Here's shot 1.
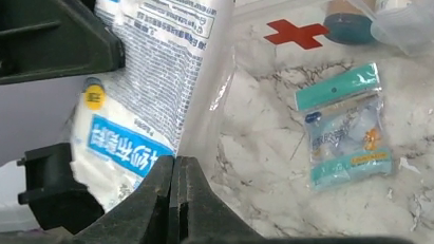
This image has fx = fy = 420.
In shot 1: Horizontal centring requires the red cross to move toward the left.
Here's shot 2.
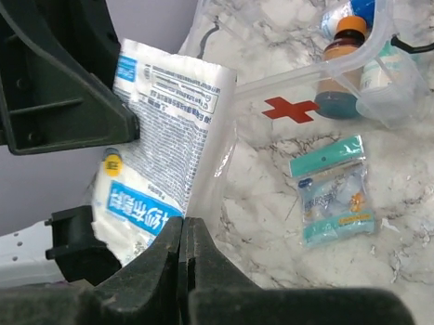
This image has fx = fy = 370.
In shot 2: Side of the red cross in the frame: right.
